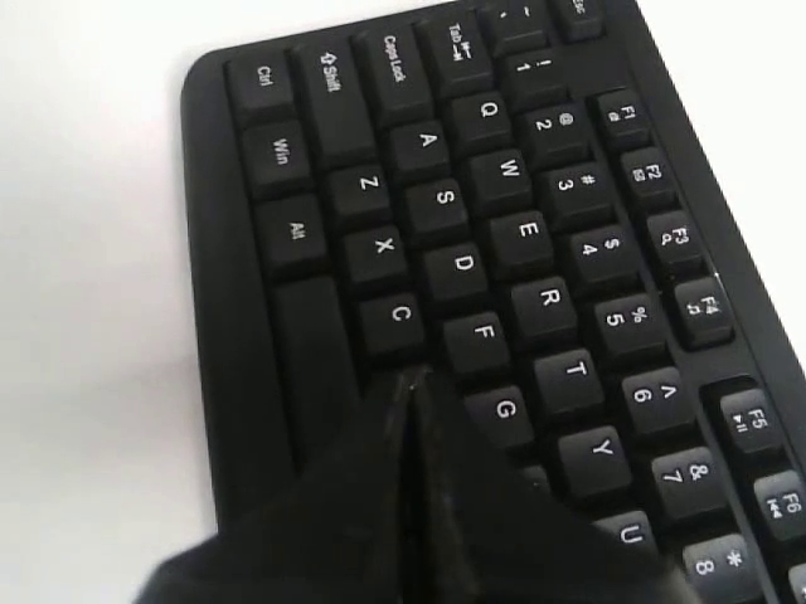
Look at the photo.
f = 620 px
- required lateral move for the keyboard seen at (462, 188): right
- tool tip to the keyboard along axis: 6 cm
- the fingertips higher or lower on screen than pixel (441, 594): higher
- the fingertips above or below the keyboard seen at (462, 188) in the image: below
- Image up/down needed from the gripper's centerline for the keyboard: up
